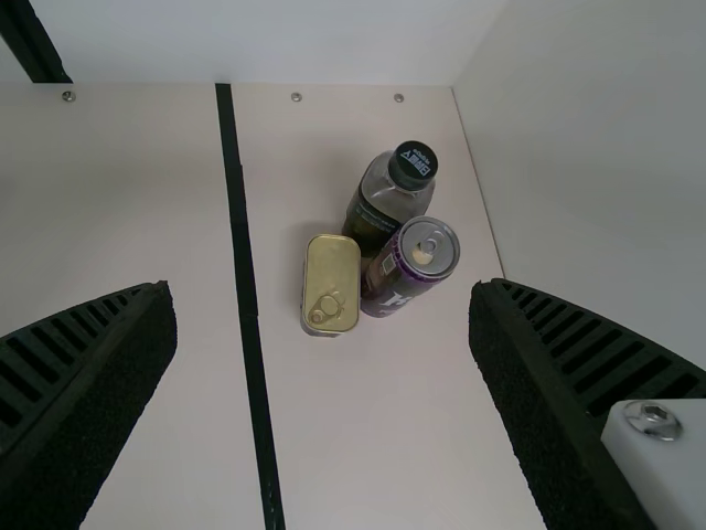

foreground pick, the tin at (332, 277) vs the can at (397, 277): the can
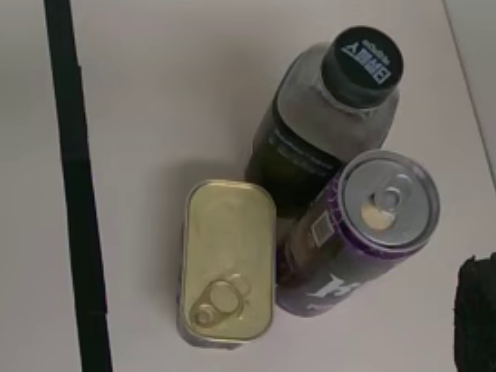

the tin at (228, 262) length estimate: 4.1 in
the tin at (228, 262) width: 2.2 in
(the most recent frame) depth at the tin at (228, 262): 17.1 in
